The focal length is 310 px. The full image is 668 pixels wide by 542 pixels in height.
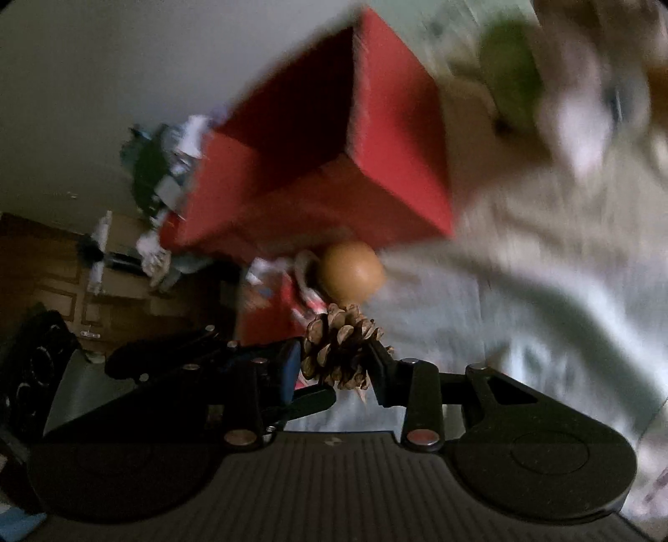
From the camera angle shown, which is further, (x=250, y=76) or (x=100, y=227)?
(x=100, y=227)

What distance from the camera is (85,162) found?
0.981 meters

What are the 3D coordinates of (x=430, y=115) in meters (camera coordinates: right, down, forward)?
(0.088, -0.140, 0.246)

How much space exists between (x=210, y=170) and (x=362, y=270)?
0.262 meters

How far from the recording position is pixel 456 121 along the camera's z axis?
258 millimetres

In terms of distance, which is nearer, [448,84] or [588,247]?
[588,247]

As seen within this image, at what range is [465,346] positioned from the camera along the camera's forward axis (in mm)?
219

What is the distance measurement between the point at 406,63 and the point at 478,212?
0.145 m

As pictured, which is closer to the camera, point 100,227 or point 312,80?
point 312,80

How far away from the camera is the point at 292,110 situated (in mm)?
338

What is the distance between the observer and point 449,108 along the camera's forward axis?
265 mm

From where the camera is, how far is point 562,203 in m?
0.181

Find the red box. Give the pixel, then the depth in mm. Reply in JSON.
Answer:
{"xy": [334, 138], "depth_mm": 361}

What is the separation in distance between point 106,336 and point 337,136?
270.7 centimetres

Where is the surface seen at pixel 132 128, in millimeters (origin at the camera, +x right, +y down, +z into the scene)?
(-682, -477, 798)

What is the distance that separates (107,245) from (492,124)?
131.0 centimetres

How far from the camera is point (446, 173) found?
0.254 meters

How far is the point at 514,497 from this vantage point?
3.5 cm
